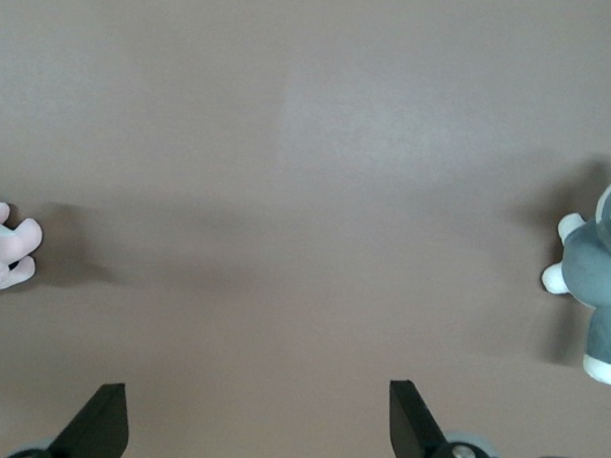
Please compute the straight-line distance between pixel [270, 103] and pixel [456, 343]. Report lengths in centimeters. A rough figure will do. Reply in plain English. Just about 43 centimetres.
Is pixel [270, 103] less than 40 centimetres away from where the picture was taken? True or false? False.
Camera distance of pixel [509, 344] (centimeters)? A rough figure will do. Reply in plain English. Depth: 65 centimetres.
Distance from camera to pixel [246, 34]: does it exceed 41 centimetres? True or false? True.
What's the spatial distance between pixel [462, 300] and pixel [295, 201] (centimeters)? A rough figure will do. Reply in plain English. Looks like 28 centimetres.
